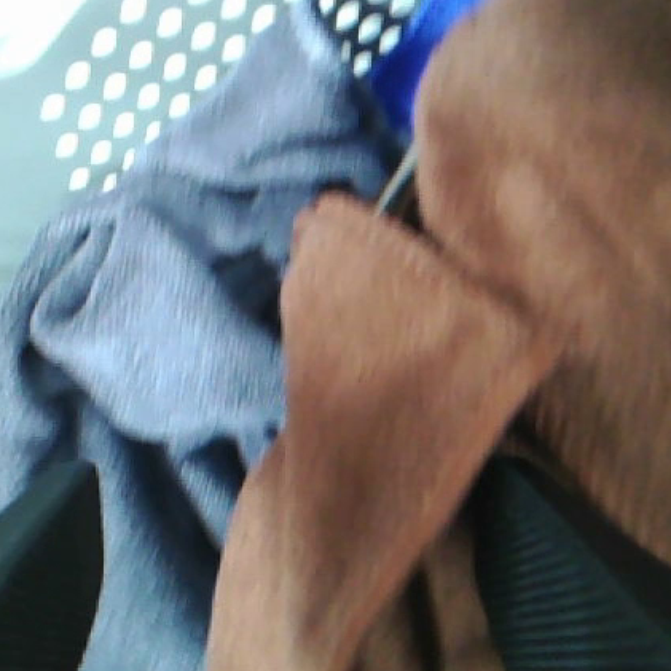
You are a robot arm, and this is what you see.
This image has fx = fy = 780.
(1) From the wrist camera, does the grey-blue garment at (131,361) show up left or right of the gripper?
Solution: Left.
(2) how far till the fingertips are even with the grey-blue garment at (131,361)
Solution: 0.053 m.
(3) Ignoring left-right and up-down, how far ahead of the fingers along the tool axis is the brown plush towel at (608,279)?
Solution: 0.016 m.
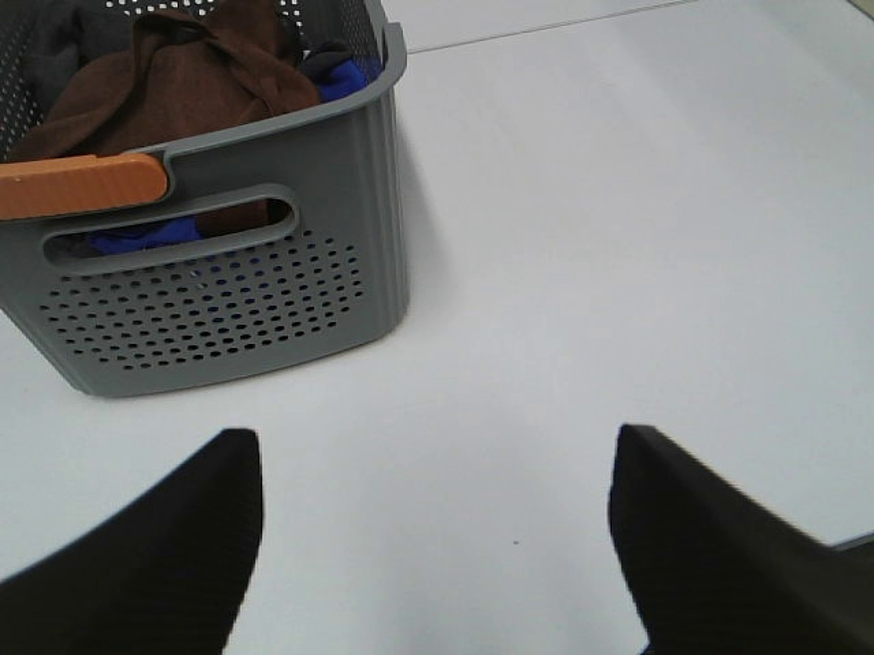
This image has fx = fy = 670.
(4) From the wrist camera, does the grey perforated basket at (205,309) show up left or right of the gripper?
Solution: Left.
(5) how far till the fingertips are even with the orange handle at (83,186)
Solution: 0.189 m.
(6) Ignoring left-right and up-down, how far ahead of the fingers along the tool axis is the towel at (176,83)?
Solution: 0.391 m.
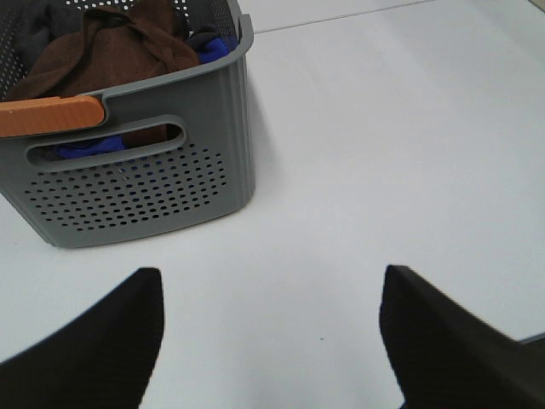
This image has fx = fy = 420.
(7) From the wrist camera, does the grey perforated basket at (145,182) show up left or right of the gripper?
Solution: Left.
(8) how far till the fingertips are even with the orange handle at (51,116)
Solution: 0.189 m.
(9) Ignoring left-right and up-down, how far ahead of the fingers along the tool axis is the grey perforated basket at (145,182)?
Solution: 0.250 m.
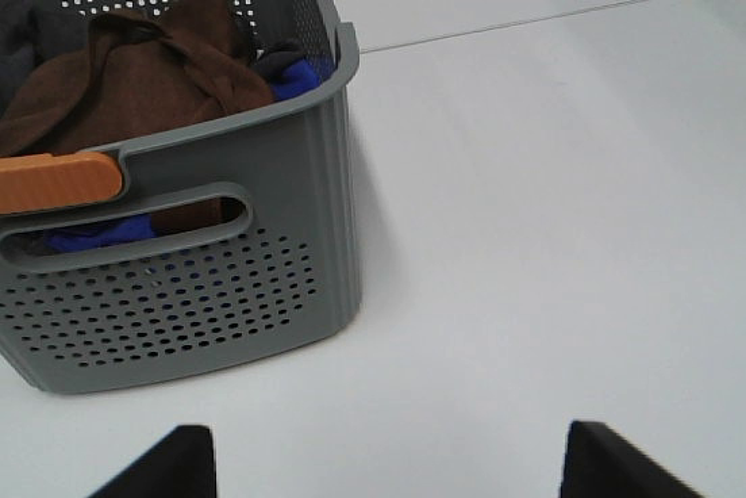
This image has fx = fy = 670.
(10) From the wrist camera, does the brown towel at (120,81) show up left or right of the gripper?
Solution: Left.
(11) how far till the fingertips are even with the brown towel at (120,81)
Solution: 0.393 m.
(12) Ignoring left-right and up-down, how far ahead of the fingers along the tool axis is the orange grip at (38,183)?
Solution: 0.189 m.
